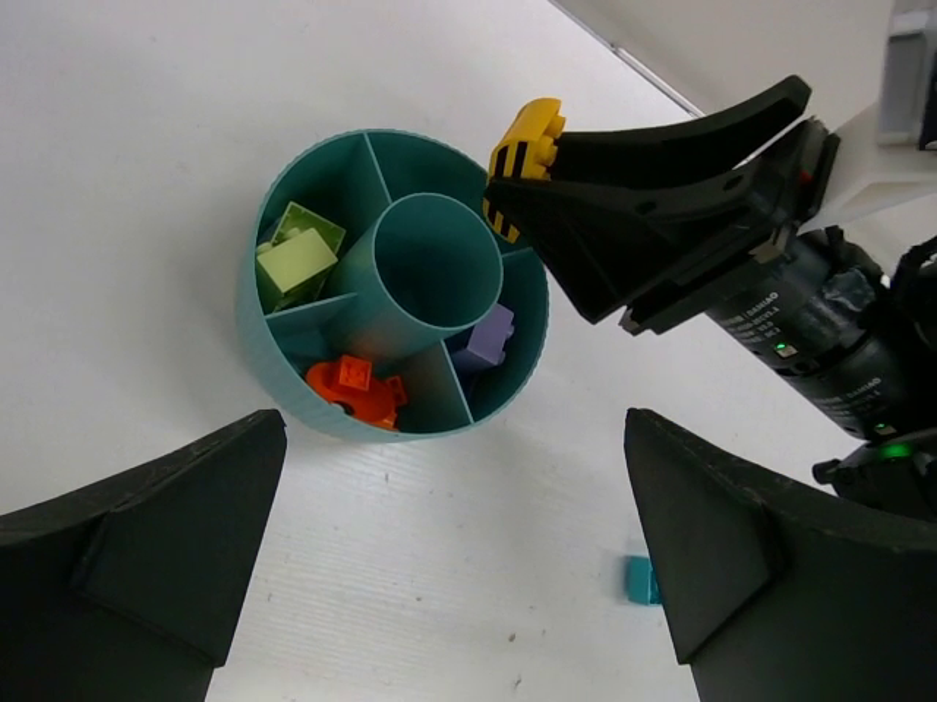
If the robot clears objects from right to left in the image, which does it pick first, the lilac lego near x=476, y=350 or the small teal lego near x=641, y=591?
The small teal lego.
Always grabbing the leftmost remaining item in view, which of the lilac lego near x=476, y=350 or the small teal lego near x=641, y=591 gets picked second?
The small teal lego.
